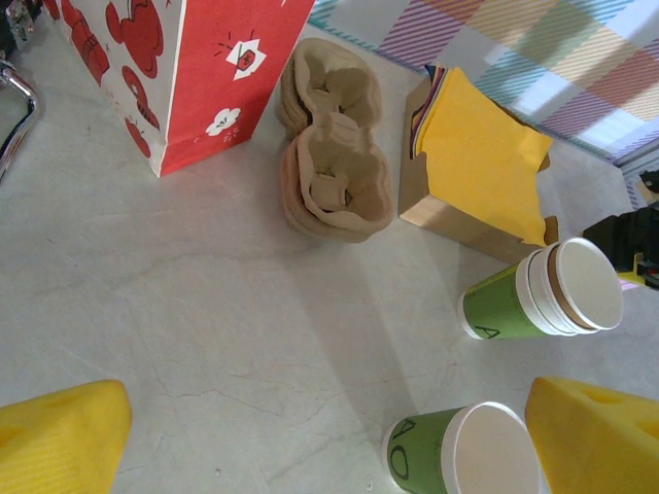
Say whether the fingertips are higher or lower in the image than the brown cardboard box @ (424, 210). lower
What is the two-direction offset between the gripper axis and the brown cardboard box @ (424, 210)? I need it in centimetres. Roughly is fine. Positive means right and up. [12, -9]
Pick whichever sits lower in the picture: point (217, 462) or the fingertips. point (217, 462)
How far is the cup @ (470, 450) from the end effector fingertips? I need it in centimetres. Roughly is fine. 29
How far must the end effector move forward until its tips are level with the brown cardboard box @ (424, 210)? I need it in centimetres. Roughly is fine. 37
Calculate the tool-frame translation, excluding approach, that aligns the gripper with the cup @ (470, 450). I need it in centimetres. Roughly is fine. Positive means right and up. [12, -22]
